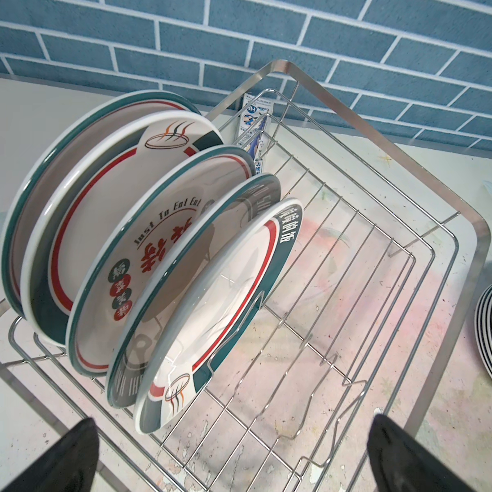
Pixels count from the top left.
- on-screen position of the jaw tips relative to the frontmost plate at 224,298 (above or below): below
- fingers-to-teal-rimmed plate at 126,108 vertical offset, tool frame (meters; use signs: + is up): 0.094
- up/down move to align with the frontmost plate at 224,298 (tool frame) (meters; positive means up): -0.054
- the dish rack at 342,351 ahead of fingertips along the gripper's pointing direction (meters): 0.207
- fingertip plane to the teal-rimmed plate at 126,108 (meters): 0.122
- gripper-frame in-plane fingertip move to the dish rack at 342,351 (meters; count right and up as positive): [0.144, -0.157]
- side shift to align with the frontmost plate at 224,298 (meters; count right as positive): -0.004
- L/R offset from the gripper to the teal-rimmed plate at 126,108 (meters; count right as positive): -0.059
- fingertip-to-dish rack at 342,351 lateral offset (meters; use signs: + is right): 0.144
